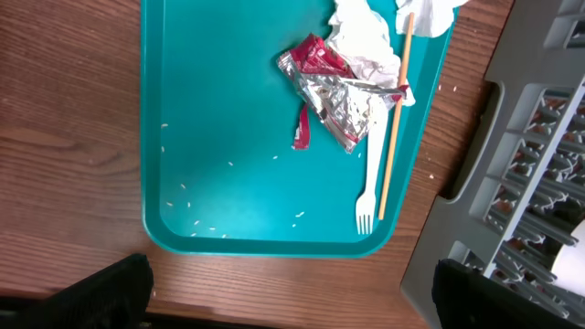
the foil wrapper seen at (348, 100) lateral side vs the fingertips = right
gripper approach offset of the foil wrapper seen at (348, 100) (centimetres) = 22.4
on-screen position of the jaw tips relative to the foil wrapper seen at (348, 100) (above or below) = below
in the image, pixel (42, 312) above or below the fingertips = below
